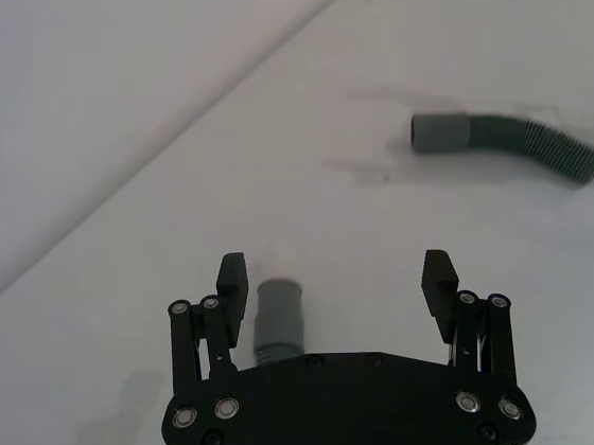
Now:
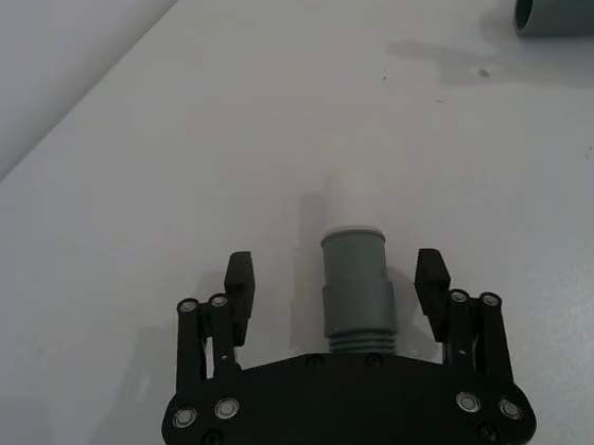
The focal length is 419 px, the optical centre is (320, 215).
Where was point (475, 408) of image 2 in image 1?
on the gripper
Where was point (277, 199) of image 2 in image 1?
hidden
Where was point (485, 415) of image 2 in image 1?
on the gripper
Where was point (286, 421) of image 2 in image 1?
on the gripper
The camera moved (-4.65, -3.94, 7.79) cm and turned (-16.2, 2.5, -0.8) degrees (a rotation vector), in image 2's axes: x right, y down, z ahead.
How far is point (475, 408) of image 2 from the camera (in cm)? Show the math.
In image 1: it moves with the camera, so can't triangulate
Depth by eye ≈ 9.3 cm
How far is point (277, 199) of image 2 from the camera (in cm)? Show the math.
In image 1: hidden, so can't triangulate
Depth by eye ≈ 18.5 cm
